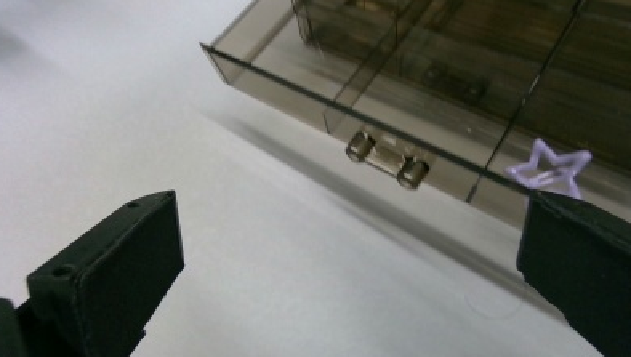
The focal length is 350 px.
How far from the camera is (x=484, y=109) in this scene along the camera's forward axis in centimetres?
19.8

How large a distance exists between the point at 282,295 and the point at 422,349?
6.6 centimetres

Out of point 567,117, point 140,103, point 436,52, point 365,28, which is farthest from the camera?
point 140,103

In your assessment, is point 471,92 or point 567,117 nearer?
point 567,117

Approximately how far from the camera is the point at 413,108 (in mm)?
213

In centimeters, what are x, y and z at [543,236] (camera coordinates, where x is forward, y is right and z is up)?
(8.0, 5.3, -1.3)

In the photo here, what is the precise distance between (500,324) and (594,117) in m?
0.107

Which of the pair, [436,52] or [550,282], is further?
[436,52]

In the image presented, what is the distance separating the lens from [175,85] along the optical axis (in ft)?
0.844

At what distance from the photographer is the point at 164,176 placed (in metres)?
0.215

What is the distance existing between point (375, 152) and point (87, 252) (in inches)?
4.34

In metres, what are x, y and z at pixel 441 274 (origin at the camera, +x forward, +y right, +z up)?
(0.161, 0.058, -0.045)

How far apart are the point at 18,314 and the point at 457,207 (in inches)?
6.72

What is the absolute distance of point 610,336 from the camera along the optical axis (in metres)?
0.065

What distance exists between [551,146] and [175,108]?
0.236 meters

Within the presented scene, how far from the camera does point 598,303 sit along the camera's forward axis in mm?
67

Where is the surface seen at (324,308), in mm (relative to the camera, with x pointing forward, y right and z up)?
(162, 4, -60)

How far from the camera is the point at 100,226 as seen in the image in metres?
0.072

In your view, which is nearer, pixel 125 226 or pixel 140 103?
pixel 125 226

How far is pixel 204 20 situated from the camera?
0.966ft

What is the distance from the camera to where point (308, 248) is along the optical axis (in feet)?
0.583

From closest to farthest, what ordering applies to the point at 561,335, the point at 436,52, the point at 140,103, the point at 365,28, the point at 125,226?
the point at 125,226, the point at 561,335, the point at 436,52, the point at 365,28, the point at 140,103

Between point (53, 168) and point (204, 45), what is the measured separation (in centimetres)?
14.4
